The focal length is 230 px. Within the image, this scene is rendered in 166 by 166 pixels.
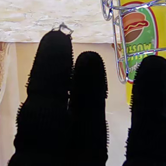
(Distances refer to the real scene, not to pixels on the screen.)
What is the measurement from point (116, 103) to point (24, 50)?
8.21 inches

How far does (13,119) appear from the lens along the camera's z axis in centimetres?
36.4

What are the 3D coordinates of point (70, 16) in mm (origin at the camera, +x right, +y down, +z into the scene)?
(-16, -89, 309)

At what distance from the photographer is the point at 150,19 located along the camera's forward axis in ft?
0.67

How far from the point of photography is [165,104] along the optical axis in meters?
0.11

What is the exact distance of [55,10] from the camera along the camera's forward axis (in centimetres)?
27.8

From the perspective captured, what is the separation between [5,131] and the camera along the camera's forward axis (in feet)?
1.17

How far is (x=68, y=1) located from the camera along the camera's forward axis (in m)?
0.26

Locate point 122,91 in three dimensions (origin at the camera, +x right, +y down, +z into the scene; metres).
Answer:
(0.081, 0.017, 0.488)

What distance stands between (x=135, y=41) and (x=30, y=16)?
0.479ft

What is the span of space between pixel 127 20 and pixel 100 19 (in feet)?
0.43

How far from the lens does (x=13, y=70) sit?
38.1cm

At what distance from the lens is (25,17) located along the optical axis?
0.29m
